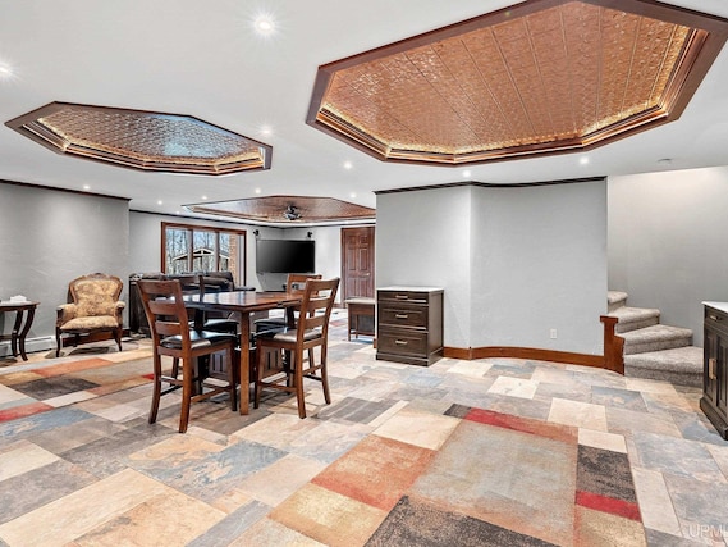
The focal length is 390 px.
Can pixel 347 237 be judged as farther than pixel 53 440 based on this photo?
Yes

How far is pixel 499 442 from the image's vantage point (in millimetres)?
2622

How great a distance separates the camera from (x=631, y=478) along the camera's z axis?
7.15 feet

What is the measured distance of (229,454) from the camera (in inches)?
96.2

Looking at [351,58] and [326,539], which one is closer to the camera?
[326,539]

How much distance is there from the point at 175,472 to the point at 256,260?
8565 mm

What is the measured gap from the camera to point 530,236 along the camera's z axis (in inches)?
198

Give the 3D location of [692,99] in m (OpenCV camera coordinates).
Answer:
(2.07, -1.09, 2.45)

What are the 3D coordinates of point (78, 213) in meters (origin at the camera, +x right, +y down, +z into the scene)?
(-4.18, -0.88, 5.83)

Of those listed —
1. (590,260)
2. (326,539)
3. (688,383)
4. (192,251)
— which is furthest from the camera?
(192,251)

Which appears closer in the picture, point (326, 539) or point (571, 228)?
point (326, 539)

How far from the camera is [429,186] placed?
5.17 metres

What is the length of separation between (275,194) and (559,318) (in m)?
4.36

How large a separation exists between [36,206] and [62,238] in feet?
1.66

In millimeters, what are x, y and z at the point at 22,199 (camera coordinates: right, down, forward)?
(-4562, -992, 5317)

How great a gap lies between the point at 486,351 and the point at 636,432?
229 cm

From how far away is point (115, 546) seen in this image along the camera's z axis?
1642 mm

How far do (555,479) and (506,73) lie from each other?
2.38 m

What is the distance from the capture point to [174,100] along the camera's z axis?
264 cm

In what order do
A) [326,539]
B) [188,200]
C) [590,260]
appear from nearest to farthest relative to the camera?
[326,539]
[590,260]
[188,200]

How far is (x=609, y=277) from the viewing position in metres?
5.42

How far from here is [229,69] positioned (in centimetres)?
220

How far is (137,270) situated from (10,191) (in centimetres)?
281
